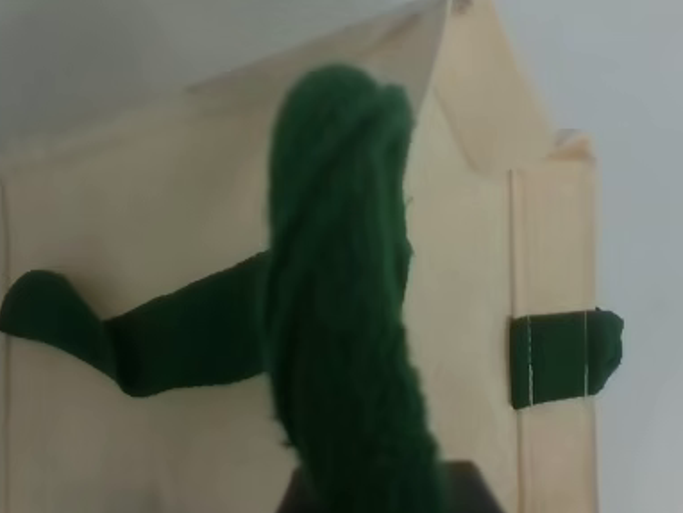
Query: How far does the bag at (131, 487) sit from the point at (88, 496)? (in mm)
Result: Close to 18 mm.
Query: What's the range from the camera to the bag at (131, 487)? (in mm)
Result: 447 mm, roughly.
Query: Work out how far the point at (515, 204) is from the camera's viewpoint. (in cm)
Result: 49.6 cm, roughly.
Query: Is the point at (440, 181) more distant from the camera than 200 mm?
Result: yes
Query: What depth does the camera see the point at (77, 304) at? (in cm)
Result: The point at (77, 304) sits about 45.5 cm away.
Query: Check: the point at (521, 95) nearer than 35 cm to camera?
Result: no
